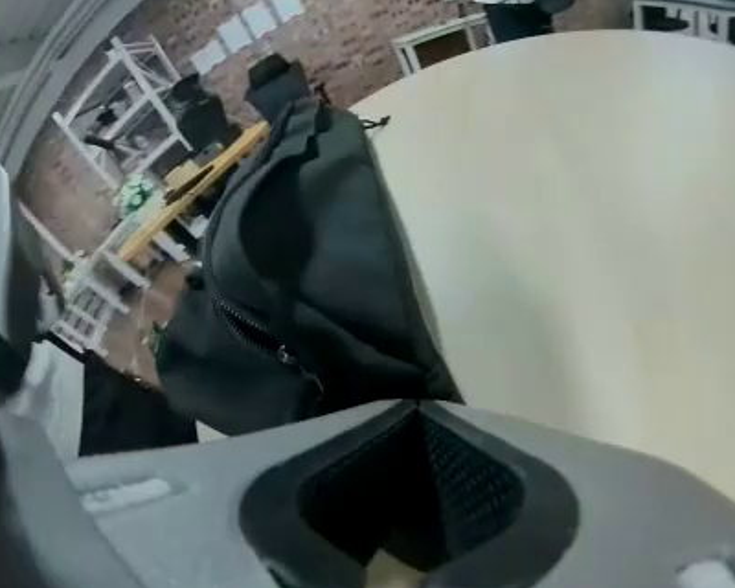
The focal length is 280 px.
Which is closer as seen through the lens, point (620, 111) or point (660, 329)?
point (660, 329)

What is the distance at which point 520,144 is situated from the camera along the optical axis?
21.3 centimetres

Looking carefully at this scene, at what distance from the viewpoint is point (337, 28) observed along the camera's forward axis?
1.923 m

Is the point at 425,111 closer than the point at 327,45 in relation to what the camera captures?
Yes

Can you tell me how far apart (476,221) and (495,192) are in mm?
35

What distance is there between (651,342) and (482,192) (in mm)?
161

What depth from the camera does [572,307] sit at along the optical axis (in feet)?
0.389

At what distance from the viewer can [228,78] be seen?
2144mm

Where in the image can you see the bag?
(309, 271)

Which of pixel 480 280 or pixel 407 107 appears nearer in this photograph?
pixel 480 280

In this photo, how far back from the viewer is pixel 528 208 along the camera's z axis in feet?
0.550

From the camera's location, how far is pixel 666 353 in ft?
0.266

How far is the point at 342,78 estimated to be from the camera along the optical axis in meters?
2.273

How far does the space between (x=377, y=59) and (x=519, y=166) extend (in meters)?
2.902

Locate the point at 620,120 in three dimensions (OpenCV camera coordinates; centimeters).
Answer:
(23.5, -16.4, 16.5)

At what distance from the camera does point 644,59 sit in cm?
20.0

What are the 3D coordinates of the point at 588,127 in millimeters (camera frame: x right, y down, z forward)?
(203, -155, 180)

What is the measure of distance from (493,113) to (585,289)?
10.68 inches
